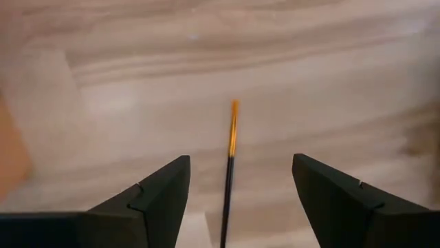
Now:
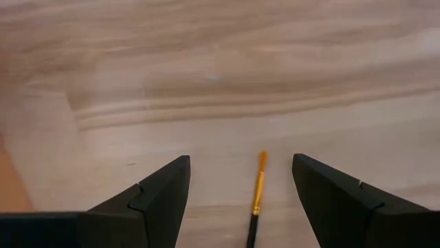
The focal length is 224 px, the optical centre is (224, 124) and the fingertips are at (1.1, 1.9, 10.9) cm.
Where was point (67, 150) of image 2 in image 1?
[65, 106]
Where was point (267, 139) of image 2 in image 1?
[237, 90]
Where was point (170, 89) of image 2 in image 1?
[157, 48]
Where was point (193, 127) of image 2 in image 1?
[177, 81]
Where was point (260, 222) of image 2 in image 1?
[236, 164]
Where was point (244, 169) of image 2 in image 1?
[220, 117]
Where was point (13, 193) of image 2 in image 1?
[13, 147]
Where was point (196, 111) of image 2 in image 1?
[180, 67]
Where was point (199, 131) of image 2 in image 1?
[182, 85]
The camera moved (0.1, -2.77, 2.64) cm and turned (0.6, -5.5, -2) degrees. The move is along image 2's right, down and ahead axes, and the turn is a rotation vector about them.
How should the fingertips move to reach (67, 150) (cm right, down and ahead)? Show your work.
Match in image 1: (65, 106)
Lens distortion: small
With the camera's turn undone = (65, 106) rotated by (-0.6, 5.5, 2) degrees = (96, 105)
Disparity in y = 105 - 150 = -45 px
Pixels from centre = 105 - 124 = -19 px
Depth = (focal length * move down - pixels from centre * move ahead) / disparity = (224 * (-2.77) - (-19) * 2.64) / (-45) = (-620.48 - (-50.16)) / (-45) = -570.32 / (-45) = 12.7 cm
Right of the camera ≈ -9.1 cm
Down from the camera ≈ 1.5 cm
Offset = (right, down, depth) - fingertips = (-9.1, 1.5, 12.7) - (1.1, 1.9, 10.9) = (-10.2, -0.4, 1.8) cm
If I closed now, would that point be between the fingertips? no
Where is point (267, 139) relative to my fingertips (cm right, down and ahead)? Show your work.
Match in image 1: (237, 90)
Lens distortion: small
With the camera's turn undone = (237, 90) rotated by (-0.6, 5.5, 2) degrees = (260, 93)
Disparity in y = 93 - 139 = -46 px
Pixels from centre = 93 - 124 = -31 px
Depth = (focal length * move down - pixels from centre * move ahead) / disparity = (224 * (-2.77) - (-31) * 2.64) / (-46) = (-620.48 - (-81.84)) / (-46) = -538.64 / (-46) = 11.7 cm
Right of the camera = (x - centre x) * depth / focal length = (267 - 224) * 11.7 / 224 = 2.2 cm
Down from the camera = (y - centre y) * depth / focal length = (139 - 124) * 11.7 / 224 = 0.8 cm
Offset = (right, down, depth) - fingertips = (2.2, 0.8, 11.7) - (1.1, 1.9, 10.9) = (1.1, -1.1, 0.8) cm
If I closed now, would that point be between the fingertips? maybe
